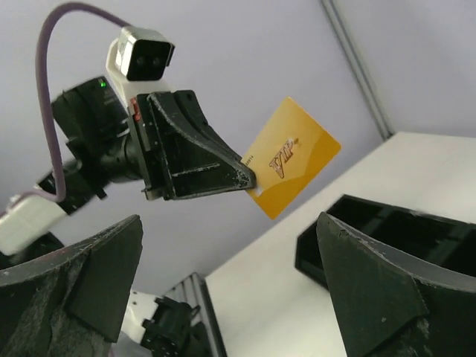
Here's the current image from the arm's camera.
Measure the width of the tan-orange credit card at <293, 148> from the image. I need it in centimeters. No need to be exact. 5 cm or so.
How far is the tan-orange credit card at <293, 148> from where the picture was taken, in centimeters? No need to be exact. Its depth is about 21 cm.
